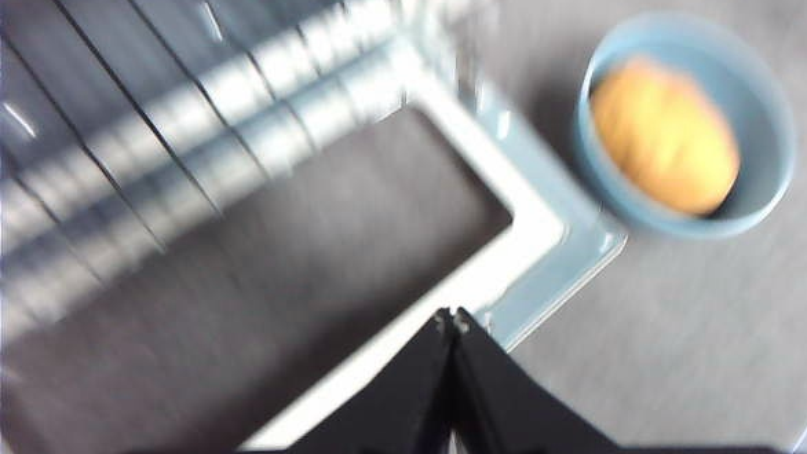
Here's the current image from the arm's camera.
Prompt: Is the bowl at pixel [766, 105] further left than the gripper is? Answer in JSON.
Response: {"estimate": false}

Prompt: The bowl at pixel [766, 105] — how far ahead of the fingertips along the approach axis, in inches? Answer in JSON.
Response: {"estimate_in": 9.6}

